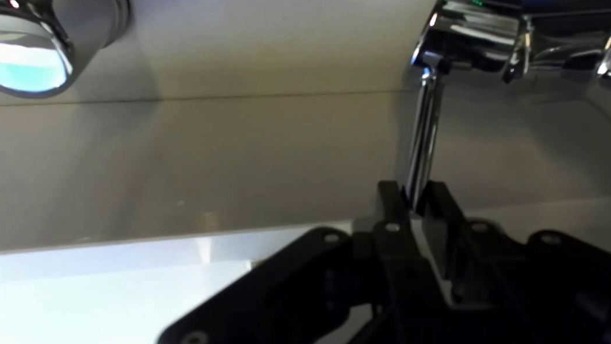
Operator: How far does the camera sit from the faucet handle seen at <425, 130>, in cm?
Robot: ~16 centimetres
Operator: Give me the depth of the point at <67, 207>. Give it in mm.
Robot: ~187 millimetres
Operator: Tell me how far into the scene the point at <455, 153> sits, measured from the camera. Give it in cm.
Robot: ~22 centimetres
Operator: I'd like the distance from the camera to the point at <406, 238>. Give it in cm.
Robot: ~12 centimetres
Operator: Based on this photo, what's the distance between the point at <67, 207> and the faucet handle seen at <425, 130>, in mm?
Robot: ~152 millimetres
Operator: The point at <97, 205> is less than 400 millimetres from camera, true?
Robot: yes
